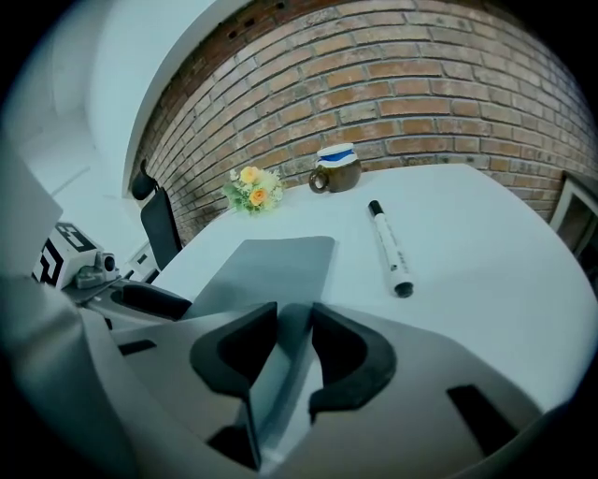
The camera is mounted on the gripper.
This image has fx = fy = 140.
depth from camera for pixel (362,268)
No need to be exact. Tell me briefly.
134 mm, roughly.
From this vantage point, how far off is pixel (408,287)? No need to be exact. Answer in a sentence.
It's 91 mm away.
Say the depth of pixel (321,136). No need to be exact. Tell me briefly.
Estimated at 404 mm.
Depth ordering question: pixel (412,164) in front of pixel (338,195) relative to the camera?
No.
